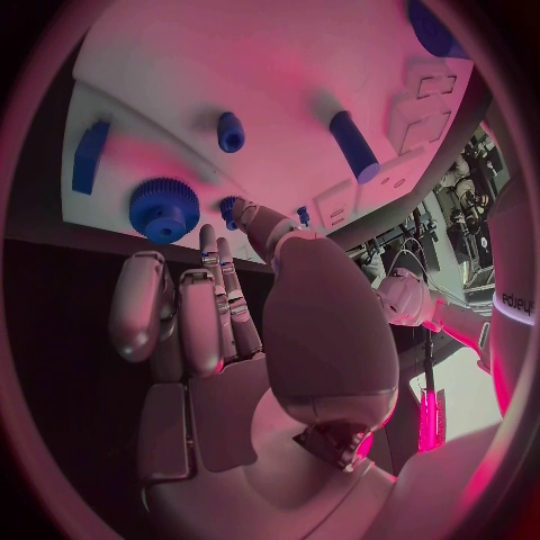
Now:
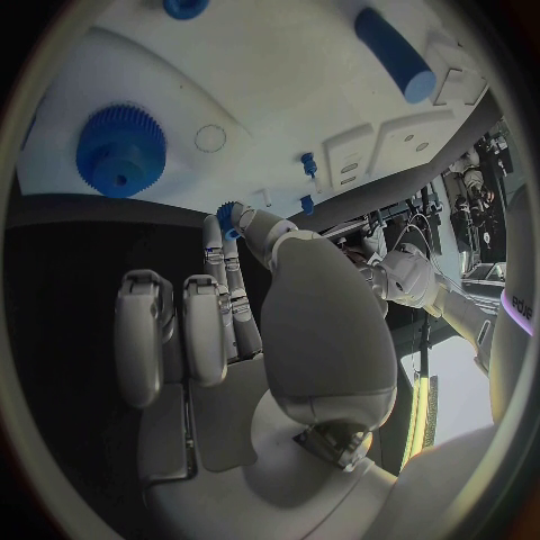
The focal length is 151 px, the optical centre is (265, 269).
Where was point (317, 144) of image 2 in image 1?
[309, 200]
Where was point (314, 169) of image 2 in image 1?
[307, 219]
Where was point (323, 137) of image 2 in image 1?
[313, 195]
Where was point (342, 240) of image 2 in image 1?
hidden
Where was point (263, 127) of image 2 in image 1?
[268, 194]
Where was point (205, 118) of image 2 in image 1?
[228, 191]
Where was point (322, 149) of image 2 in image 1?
[313, 203]
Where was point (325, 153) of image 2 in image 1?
[316, 205]
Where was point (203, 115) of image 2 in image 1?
[227, 188]
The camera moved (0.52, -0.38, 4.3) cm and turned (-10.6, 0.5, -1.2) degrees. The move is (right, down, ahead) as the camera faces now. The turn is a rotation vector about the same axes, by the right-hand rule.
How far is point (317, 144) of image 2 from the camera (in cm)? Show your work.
In image 1: (309, 200)
Lens distortion: too large to triangulate
Depth by eye ~ 13.0 cm
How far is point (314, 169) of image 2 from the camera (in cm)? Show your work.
In image 1: (307, 219)
Lens distortion: too large to triangulate
Depth by eye ~ 14.6 cm
